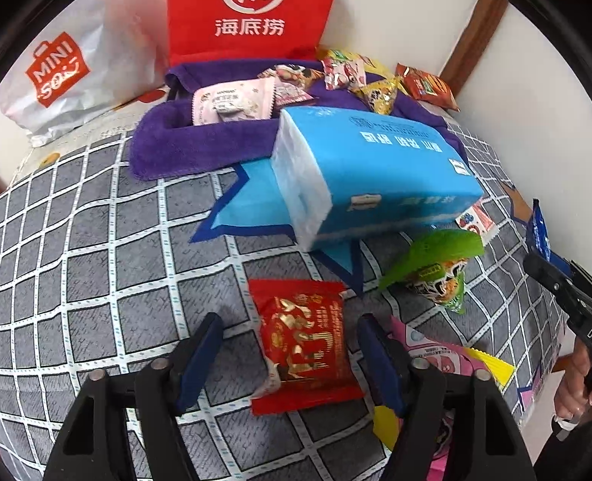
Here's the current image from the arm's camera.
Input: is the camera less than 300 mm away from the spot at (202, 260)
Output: Yes
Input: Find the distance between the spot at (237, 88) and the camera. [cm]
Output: 17.0 cm
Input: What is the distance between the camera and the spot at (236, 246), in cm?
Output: 13.9 cm
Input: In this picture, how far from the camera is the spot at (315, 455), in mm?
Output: 82 mm
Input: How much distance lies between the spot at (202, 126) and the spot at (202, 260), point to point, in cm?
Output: 9.5 cm
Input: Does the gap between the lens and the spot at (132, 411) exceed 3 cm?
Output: Yes
